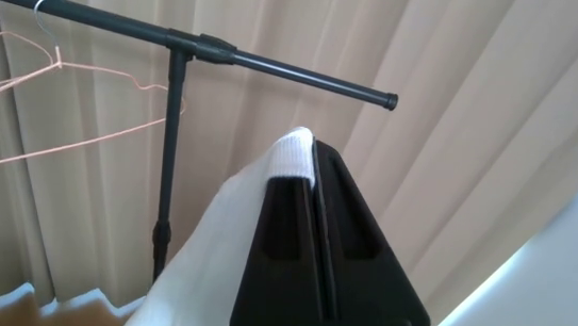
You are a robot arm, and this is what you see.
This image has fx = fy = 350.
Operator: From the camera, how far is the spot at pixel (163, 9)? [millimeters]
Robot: That's 702mm.
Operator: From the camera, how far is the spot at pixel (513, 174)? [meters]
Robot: Close to 0.876m.
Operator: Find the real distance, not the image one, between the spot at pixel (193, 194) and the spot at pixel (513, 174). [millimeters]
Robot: About 831mm apart.
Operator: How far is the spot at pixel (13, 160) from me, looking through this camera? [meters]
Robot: The camera is 0.851m from the spot at pixel (13, 160).
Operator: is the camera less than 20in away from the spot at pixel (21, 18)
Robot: nope
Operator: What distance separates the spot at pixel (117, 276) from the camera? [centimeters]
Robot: That's 115.3cm.
